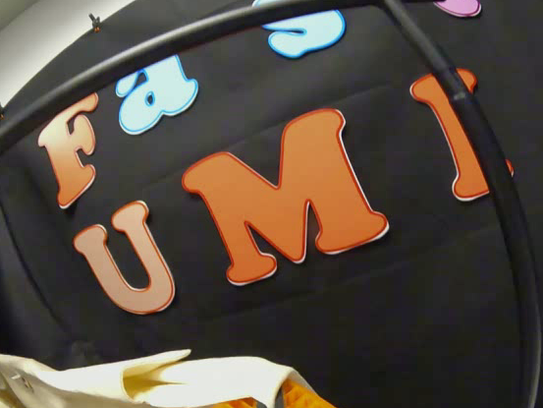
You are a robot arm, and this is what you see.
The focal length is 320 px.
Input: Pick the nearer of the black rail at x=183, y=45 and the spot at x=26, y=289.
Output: The black rail at x=183, y=45.
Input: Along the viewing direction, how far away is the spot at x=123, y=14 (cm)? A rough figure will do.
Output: 76 cm.
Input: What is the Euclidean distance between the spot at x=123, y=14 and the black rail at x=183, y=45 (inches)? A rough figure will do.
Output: 37 in.
